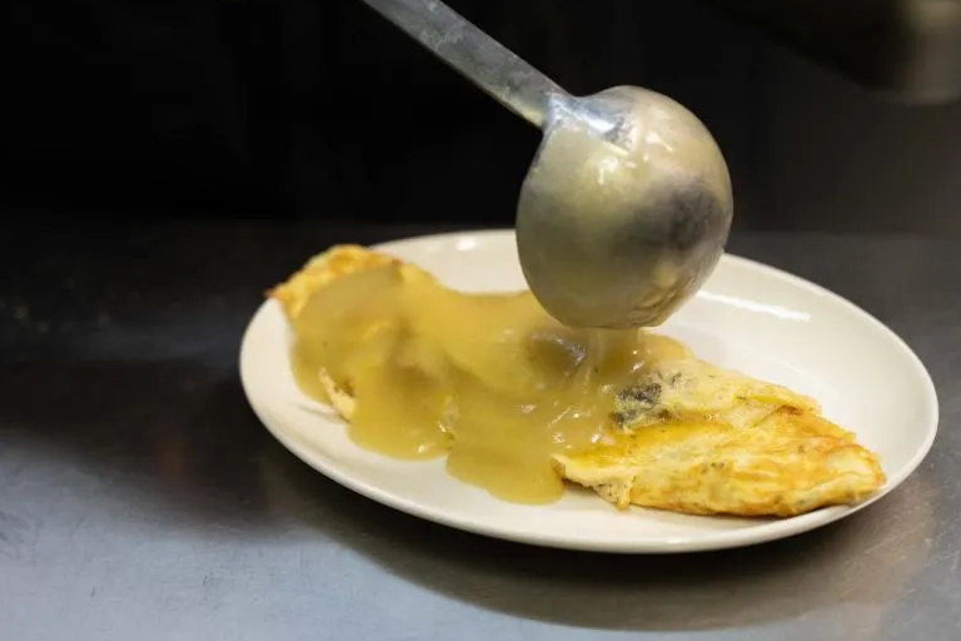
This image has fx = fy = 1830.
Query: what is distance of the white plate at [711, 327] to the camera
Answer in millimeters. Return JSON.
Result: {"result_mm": 824}
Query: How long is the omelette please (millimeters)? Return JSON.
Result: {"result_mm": 258}
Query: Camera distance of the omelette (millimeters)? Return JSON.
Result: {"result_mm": 738}
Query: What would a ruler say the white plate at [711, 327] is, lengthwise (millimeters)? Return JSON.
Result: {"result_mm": 282}
